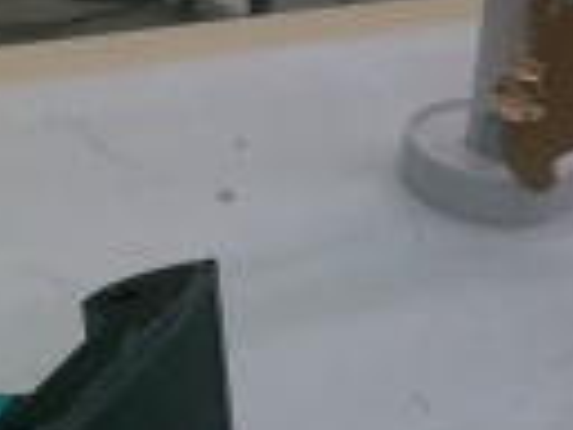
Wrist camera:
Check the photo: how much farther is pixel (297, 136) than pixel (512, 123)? Roughly 0.065 m farther from the camera.
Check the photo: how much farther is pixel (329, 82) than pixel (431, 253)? Roughly 0.094 m farther from the camera.
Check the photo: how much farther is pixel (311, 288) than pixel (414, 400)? Roughly 0.037 m farther from the camera.
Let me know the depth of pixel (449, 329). Maybe 0.250 m.
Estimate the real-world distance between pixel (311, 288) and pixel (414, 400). It's about 0.050 m.
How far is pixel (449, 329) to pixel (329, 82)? Looks like 0.149 m.
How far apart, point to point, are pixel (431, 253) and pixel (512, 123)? Somewhere around 0.044 m.
